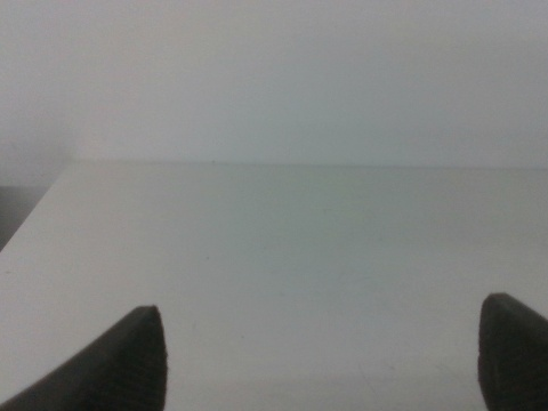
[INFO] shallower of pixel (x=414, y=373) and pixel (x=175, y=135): Pixel (x=414, y=373)
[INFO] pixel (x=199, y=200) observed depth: 22.5 in
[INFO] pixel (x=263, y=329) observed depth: 15.2 in
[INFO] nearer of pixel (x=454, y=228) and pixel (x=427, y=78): Pixel (x=454, y=228)
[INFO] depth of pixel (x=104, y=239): 19.7 in
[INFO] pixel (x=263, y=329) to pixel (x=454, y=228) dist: 9.7 in
